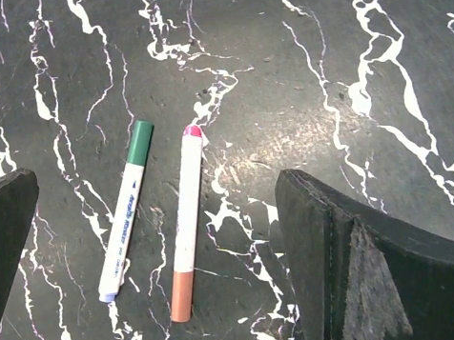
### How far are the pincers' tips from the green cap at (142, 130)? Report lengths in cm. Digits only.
13.4

